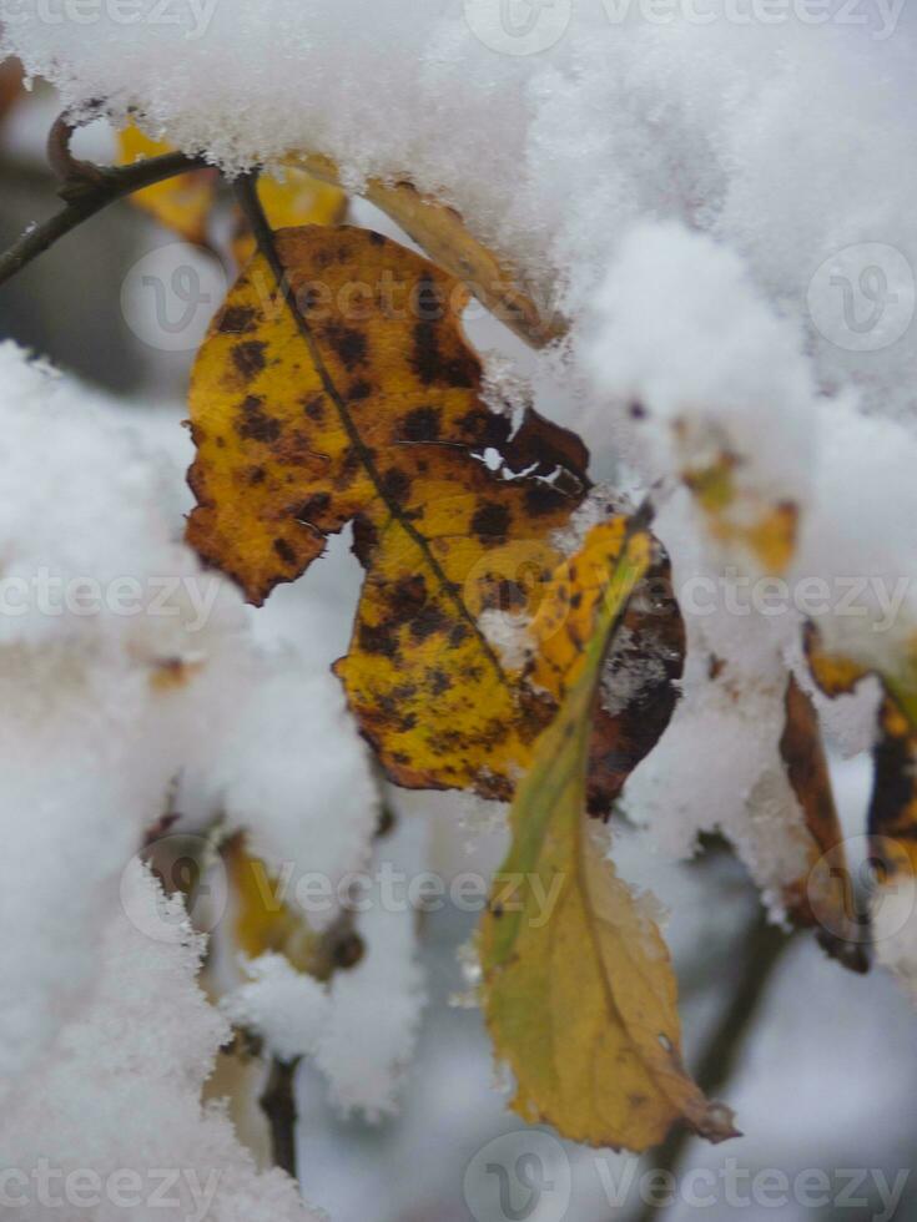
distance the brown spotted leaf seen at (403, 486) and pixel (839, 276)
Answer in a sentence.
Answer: I'd say 48 millimeters.
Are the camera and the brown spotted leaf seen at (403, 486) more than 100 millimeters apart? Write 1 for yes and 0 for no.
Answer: 1
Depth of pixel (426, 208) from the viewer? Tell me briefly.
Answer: Maybe 196 millimeters.
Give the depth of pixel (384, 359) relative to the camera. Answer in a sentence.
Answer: It's about 203 millimeters away.
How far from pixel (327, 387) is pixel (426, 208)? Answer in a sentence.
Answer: I get 21 millimeters.
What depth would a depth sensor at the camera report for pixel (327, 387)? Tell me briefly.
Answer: Roughly 202 millimeters from the viewpoint.
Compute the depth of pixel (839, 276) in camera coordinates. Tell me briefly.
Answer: Maybe 191 millimeters.
